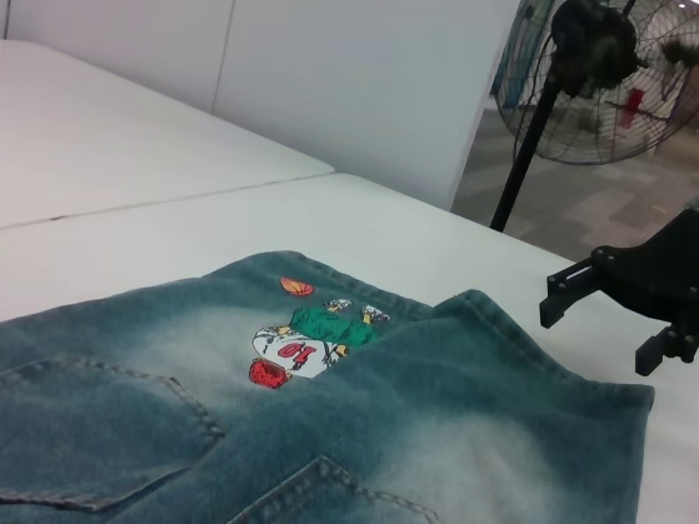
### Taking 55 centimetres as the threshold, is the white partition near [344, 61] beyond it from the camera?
yes

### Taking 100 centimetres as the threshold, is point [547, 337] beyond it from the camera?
no

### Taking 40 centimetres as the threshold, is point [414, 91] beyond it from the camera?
yes

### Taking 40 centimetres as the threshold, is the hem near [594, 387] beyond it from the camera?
yes

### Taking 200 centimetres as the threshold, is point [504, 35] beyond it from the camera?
no

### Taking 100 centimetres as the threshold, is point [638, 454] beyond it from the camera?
no

